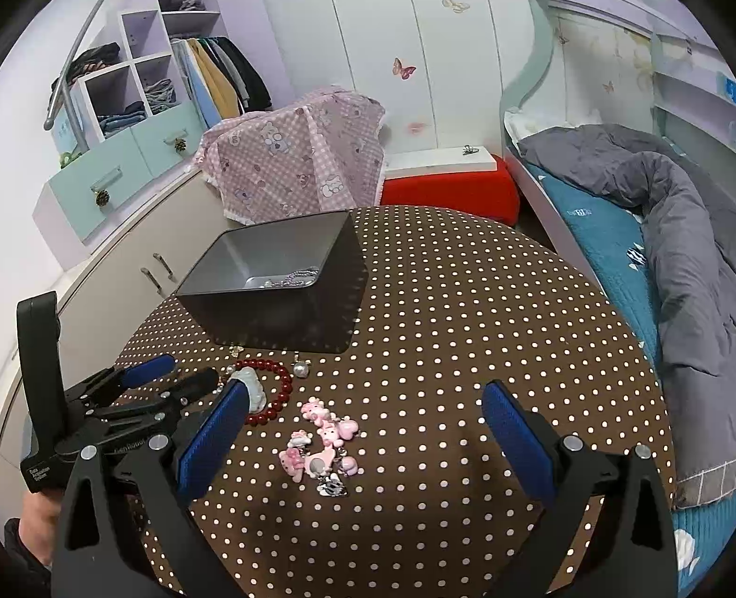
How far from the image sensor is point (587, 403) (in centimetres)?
13.6

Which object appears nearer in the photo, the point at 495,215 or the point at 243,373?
the point at 243,373

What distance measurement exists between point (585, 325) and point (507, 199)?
50.93 inches

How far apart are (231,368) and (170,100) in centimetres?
128.9

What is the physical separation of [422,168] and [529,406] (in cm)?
133.4

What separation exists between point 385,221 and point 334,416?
8.99 inches

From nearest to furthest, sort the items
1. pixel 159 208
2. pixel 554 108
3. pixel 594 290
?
pixel 594 290, pixel 159 208, pixel 554 108

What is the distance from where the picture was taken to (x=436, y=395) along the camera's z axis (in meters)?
0.172

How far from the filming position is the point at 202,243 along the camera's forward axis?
925 millimetres

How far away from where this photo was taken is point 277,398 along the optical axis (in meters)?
0.195

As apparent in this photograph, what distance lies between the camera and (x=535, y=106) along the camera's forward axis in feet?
3.641

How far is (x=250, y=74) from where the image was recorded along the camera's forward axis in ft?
3.467

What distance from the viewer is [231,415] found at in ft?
0.295

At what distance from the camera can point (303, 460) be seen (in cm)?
15.2

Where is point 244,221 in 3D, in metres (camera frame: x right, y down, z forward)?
(-0.506, -0.320, 1.082)

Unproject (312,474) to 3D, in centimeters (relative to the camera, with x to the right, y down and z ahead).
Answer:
(-3.3, 10.3, 14.6)

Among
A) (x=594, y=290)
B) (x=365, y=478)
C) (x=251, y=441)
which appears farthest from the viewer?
(x=594, y=290)

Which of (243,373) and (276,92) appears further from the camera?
(276,92)

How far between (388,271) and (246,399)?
0.188 m

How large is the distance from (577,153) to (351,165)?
3.117 feet

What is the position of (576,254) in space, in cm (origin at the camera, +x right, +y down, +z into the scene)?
(61.1, -13.2, 68.4)

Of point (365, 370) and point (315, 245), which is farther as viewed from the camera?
point (315, 245)

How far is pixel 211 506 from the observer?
0.138m
